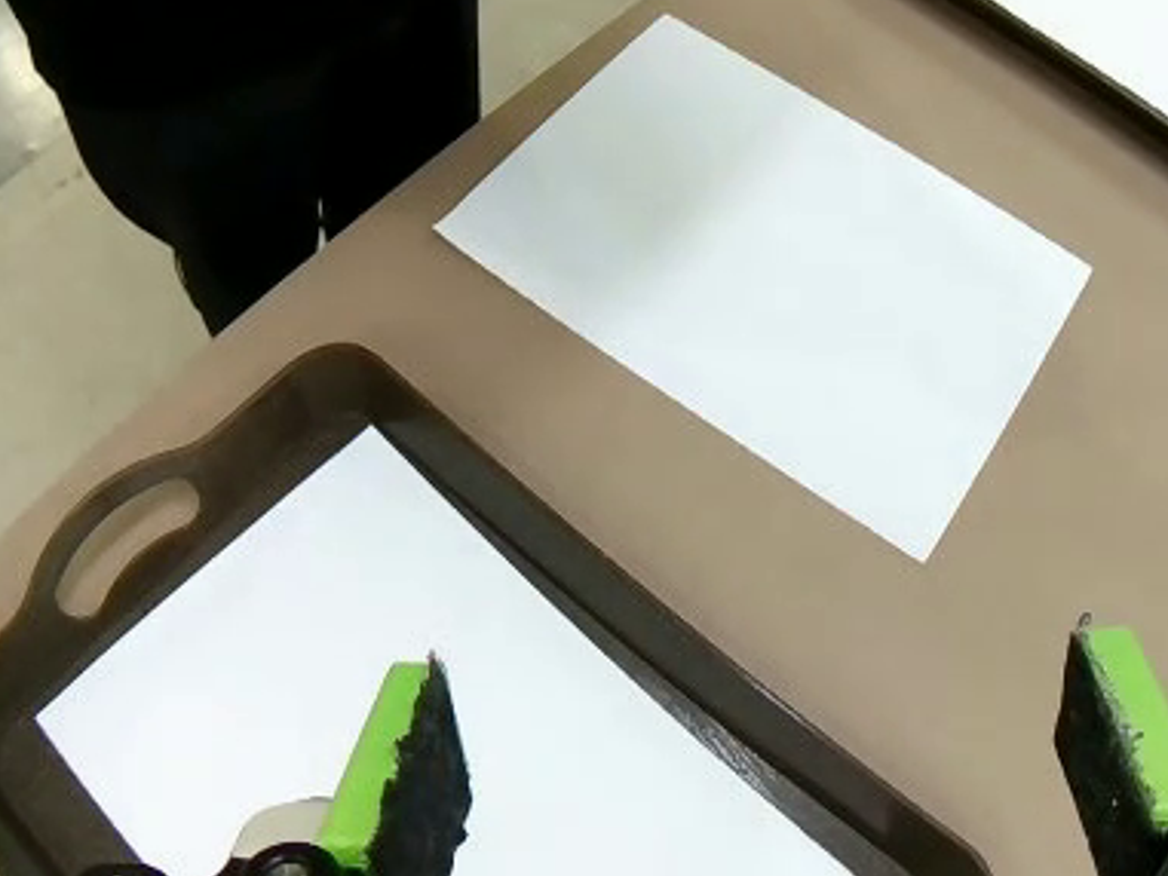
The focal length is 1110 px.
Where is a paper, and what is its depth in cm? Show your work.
Pixel: (820, 295)
Edge pixels: (556, 117), (1006, 415)
Size in the image = √((1006 − 556)² + (415 − 117)²) = 540 px
Actual size ≈ 29.2 cm
Depth = focal length × actual size / size in the image = 1110 × 29.2 / 540 = 60.0 cm
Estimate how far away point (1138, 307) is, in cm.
59.1
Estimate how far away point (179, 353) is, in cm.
148.7
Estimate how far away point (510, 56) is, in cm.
182.7
